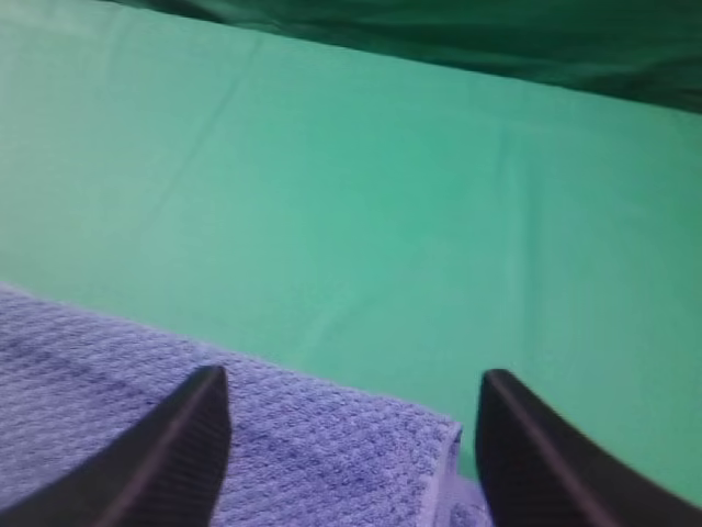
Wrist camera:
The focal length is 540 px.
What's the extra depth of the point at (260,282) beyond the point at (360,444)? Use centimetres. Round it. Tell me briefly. Roughly 9 cm.
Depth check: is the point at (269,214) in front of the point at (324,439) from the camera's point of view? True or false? False
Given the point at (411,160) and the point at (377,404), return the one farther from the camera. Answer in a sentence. That would be the point at (411,160).
